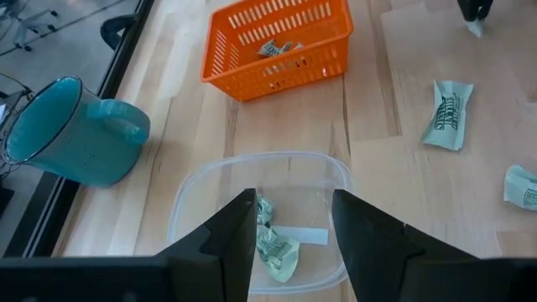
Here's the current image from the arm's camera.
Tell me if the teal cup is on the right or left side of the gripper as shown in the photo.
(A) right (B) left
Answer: B
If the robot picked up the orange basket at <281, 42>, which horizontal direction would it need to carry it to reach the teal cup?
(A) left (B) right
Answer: A
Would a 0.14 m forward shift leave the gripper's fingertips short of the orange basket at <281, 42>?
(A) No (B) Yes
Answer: B
